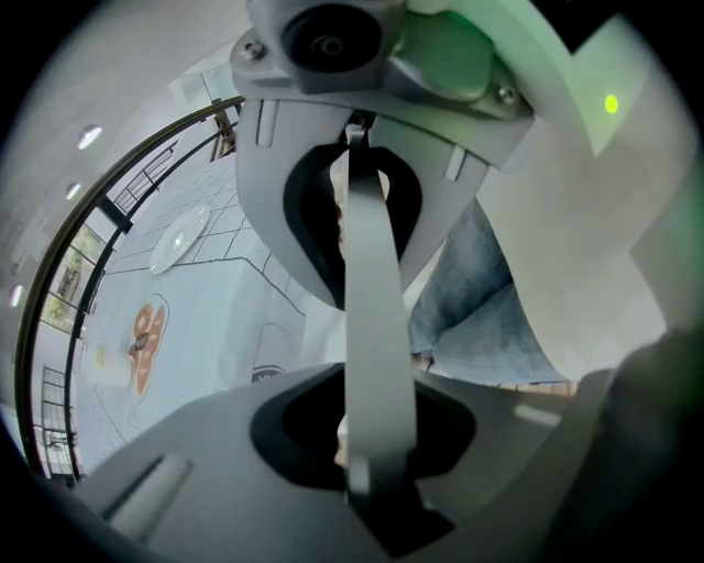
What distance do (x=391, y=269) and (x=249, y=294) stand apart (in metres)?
0.168

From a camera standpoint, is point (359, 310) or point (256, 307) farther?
point (256, 307)

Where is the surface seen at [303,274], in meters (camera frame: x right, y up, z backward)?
(-0.027, 0.003, -0.083)

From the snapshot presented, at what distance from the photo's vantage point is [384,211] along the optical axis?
0.276ft

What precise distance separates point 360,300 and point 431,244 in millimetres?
43

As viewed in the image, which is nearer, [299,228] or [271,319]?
[299,228]

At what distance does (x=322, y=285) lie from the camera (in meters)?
0.088

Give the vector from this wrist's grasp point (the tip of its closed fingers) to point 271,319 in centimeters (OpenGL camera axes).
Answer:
(-12.5, 0.0, -10.2)

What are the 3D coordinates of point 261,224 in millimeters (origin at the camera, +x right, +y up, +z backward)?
(-40, 24, -63)

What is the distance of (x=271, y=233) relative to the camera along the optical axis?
0.217 ft

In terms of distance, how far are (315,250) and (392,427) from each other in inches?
2.89

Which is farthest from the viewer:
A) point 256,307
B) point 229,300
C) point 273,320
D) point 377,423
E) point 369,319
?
point 273,320

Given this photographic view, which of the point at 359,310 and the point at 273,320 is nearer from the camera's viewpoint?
the point at 359,310

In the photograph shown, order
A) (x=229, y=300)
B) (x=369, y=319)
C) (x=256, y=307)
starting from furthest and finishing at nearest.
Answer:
(x=256, y=307)
(x=229, y=300)
(x=369, y=319)

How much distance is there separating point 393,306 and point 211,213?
337 mm

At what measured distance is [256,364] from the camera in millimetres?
170

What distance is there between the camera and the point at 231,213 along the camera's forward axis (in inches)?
8.46

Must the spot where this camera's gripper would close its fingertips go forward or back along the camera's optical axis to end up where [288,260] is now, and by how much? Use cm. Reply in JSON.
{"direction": "back", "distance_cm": 3.3}

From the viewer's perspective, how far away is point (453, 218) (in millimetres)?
62

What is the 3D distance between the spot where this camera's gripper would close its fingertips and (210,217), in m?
0.322

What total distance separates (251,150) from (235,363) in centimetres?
18.0

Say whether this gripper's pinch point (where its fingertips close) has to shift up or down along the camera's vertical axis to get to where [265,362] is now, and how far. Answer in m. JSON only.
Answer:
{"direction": "down", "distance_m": 0.053}

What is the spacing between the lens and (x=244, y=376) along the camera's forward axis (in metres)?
0.145

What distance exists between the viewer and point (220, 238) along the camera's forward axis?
190 millimetres

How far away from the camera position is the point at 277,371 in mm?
216

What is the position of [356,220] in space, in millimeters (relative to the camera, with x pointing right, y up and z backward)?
(1, 31, -83)

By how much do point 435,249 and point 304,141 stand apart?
7.0cm
